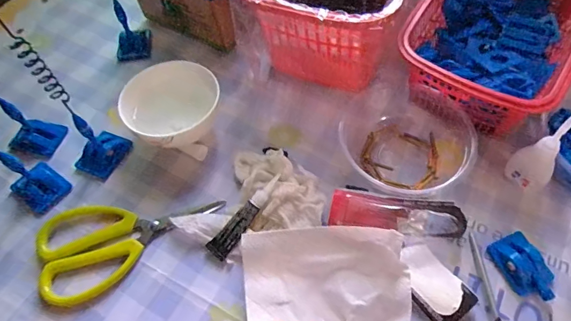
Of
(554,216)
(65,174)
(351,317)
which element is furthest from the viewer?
(65,174)

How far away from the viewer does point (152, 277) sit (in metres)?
0.333

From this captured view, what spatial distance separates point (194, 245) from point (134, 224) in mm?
56

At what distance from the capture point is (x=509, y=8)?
409 millimetres

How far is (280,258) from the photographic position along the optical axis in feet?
1.014

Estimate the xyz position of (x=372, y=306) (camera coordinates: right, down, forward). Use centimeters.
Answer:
(6.6, 10.9, 29.4)

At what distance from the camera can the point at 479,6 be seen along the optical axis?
16.48 inches

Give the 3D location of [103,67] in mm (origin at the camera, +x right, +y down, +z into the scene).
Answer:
(-200, -103, 459)

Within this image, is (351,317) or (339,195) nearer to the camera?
(351,317)

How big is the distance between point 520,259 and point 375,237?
121 millimetres

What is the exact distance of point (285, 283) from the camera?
1.013 feet

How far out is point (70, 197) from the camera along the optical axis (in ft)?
1.223

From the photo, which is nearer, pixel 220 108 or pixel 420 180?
pixel 420 180

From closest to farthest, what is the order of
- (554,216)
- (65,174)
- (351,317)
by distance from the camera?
(351,317), (554,216), (65,174)

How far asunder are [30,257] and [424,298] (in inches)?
12.58

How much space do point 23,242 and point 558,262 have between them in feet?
1.453

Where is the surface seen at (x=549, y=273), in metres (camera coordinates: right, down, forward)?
(0.211, 0.090, 0.302)

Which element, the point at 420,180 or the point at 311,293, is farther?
the point at 420,180

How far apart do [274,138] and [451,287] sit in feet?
0.680

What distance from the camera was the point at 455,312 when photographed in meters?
0.292

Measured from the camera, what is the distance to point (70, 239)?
0.347 metres

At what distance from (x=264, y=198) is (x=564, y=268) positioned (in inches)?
9.90

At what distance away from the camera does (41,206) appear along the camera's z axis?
36.6 centimetres
